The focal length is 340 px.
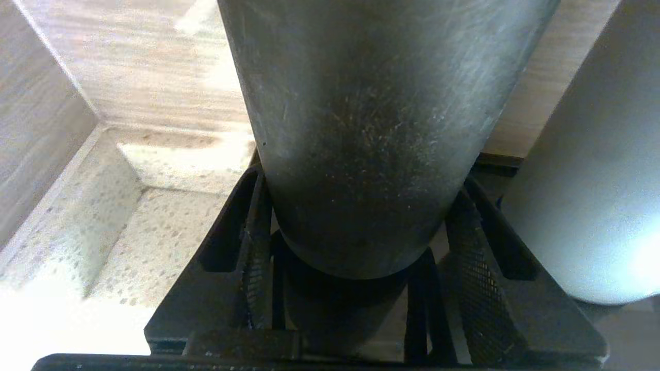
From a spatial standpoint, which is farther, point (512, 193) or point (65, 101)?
point (65, 101)

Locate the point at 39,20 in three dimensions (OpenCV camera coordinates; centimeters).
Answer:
(-13.1, -7.7, 15.0)

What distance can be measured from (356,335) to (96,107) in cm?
18.8

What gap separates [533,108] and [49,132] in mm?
236

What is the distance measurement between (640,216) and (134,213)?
243mm

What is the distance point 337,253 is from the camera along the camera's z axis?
82mm

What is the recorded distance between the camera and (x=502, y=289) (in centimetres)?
6.1

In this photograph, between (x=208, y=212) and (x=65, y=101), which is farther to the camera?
(x=208, y=212)

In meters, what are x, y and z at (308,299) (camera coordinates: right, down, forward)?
(-0.007, 0.036, 0.111)

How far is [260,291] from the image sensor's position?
79 mm

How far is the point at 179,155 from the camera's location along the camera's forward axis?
0.20 metres

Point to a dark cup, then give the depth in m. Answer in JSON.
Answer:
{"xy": [361, 128], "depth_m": 0.051}

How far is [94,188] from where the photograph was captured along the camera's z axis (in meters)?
0.18

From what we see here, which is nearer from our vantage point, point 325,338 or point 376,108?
point 376,108

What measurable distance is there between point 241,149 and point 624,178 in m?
0.17

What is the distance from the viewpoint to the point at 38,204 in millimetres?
165

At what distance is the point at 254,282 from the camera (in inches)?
2.90

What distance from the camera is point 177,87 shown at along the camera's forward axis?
0.17m
